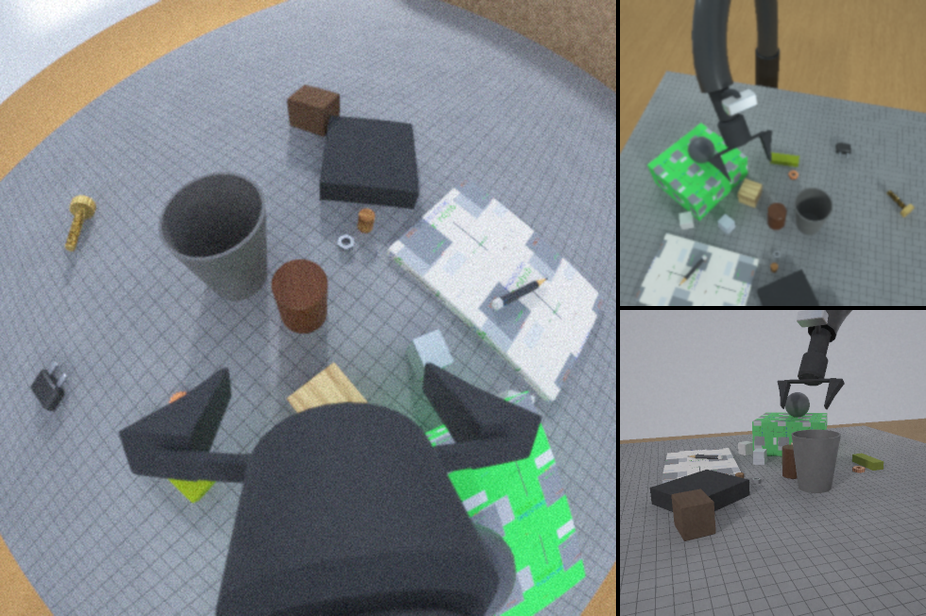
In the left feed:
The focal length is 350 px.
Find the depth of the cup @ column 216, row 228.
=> About 331 mm.
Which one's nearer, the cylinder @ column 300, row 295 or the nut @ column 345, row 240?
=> The cylinder.
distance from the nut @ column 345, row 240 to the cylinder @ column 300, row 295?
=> About 118 mm.
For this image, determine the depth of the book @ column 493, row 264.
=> About 336 mm.
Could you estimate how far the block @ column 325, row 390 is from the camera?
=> About 261 mm.
